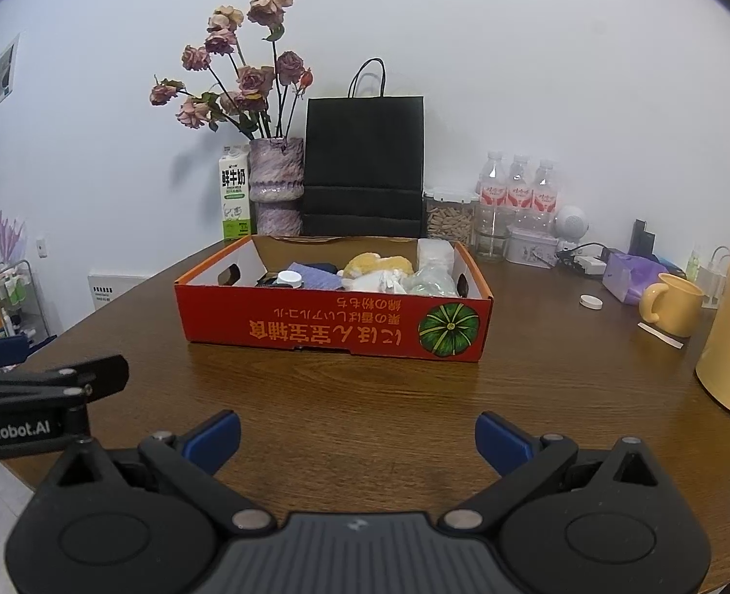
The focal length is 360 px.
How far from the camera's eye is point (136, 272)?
1102mm

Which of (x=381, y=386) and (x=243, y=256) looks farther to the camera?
(x=243, y=256)

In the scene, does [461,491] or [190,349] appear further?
[190,349]

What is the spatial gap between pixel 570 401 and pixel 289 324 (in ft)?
0.957

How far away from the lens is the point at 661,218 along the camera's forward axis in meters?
0.709

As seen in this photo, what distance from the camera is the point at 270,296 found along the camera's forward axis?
34.8 centimetres

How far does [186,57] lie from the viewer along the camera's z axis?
1.956ft

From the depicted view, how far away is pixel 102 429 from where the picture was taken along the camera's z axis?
0.242 m

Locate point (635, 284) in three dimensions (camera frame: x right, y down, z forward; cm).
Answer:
(49.6, -3.4, 52.6)

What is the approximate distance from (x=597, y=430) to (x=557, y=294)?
348 millimetres

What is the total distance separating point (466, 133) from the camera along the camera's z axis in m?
0.766

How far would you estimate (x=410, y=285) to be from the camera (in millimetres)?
382

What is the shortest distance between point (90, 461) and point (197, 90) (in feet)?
3.548

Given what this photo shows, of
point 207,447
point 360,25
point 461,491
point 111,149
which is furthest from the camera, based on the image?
point 111,149

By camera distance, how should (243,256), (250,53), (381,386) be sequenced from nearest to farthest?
1. (381,386)
2. (243,256)
3. (250,53)

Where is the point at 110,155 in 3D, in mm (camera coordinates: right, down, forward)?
(-870, -514, 952)

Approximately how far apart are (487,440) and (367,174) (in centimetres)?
69.8

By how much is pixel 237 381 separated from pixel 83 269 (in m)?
1.352

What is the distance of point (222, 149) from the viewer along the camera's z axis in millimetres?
890

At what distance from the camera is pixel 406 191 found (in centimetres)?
73.4

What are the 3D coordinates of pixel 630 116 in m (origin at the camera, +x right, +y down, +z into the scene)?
(0.664, -0.472, 0.640)

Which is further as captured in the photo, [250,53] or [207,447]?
[250,53]

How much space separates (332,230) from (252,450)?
612 mm
